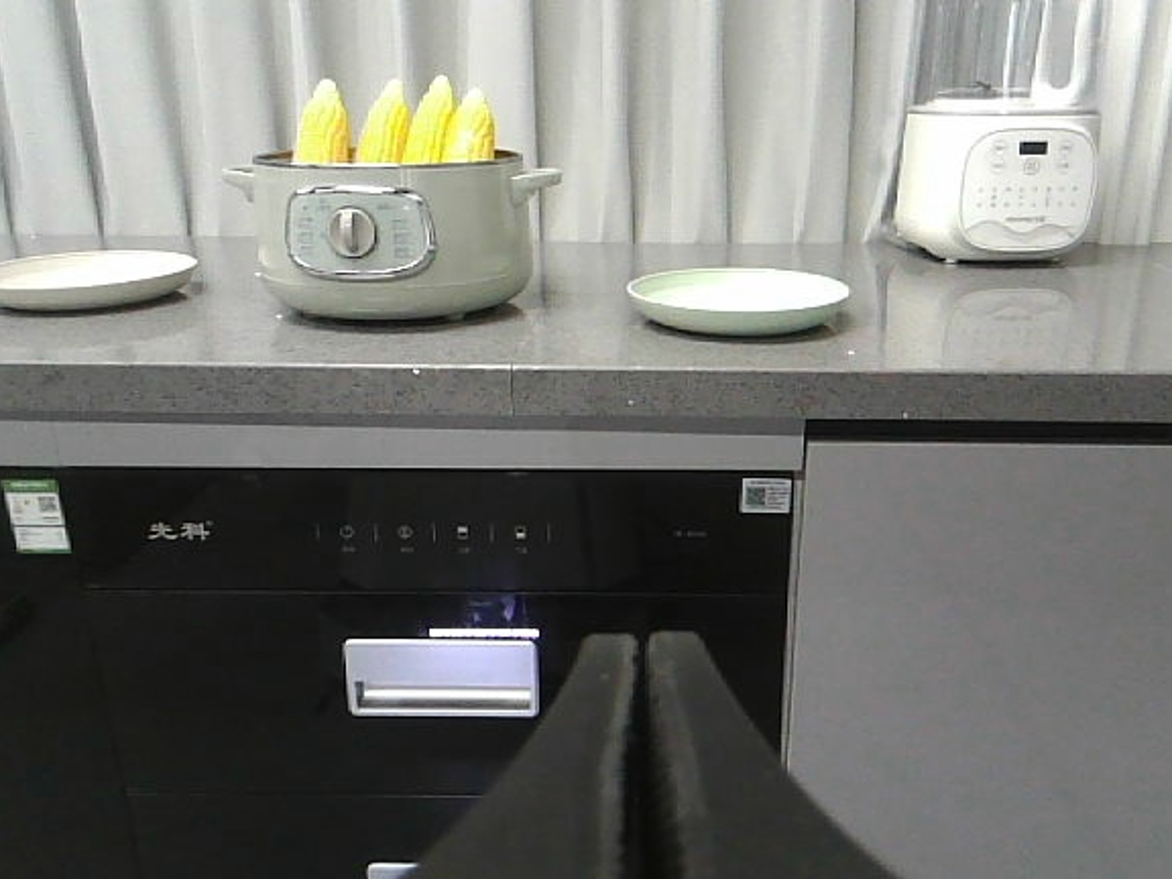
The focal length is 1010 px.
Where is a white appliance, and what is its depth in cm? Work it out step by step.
Pixel: (1000, 141)
Endpoints: (906, 127), (1097, 131)
Apparent size = √((1097 - 906)² + (131 - 127)²) = 191 px
Physical size ≈ 20.9 cm
Depth = focal length × physical size / apparent size = 1010 × 20.9 / 191 = 110.5 cm
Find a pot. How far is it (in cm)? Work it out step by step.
Pixel: (367, 239)
Endpoints: (257, 235), (530, 235)
Apparent size = 530 - 257 = 273 px
Physical size ≈ 23.3 cm
Depth = focal length × physical size / apparent size = 1010 × 23.3 / 273 = 86.2 cm
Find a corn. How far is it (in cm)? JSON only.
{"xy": [322, 131], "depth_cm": 94.1}
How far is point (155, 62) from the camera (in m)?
1.319
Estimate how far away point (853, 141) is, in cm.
132.5
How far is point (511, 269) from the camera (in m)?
0.908
